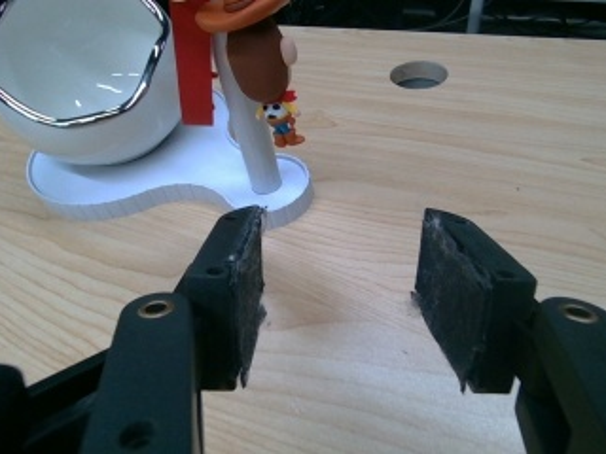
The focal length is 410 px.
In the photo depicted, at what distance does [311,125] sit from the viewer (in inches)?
13.10

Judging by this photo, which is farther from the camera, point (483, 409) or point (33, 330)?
point (33, 330)

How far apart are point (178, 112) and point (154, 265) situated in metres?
0.116

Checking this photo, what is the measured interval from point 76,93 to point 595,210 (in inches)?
14.66

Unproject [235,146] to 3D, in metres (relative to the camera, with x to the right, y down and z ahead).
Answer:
(-0.050, -0.060, 0.308)

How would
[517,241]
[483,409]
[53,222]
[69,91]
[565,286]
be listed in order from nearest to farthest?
[483,409], [565,286], [517,241], [53,222], [69,91]

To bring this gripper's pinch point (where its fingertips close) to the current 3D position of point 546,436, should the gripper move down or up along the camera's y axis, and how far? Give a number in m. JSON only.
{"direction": "down", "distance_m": 0.027}

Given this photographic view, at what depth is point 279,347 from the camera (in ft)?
0.680

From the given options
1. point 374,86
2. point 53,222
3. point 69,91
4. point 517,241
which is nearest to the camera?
point 517,241

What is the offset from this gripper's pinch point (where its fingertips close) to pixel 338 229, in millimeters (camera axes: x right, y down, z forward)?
(11, -5, 142)

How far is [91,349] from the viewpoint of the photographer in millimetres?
223

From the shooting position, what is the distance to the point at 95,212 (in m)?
0.290

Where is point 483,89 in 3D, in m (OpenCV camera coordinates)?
(0.148, -0.112, 0.333)

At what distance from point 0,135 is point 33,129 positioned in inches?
7.51

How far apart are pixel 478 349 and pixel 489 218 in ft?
0.604

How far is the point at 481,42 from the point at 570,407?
0.407 meters

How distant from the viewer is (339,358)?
7.81 inches

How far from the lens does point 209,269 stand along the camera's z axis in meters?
0.078

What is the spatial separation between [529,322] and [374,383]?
127 mm

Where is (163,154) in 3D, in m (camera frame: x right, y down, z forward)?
(-0.106, -0.056, 0.316)

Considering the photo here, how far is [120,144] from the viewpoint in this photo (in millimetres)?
278

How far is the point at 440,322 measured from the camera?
9.4cm

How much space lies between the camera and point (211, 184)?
281 millimetres

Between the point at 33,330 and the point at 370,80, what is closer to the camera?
the point at 33,330

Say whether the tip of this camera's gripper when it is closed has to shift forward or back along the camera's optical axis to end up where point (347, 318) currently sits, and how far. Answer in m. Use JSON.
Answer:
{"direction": "forward", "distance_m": 0.100}

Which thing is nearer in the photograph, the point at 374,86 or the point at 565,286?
the point at 565,286

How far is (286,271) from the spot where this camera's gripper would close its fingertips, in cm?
12.9
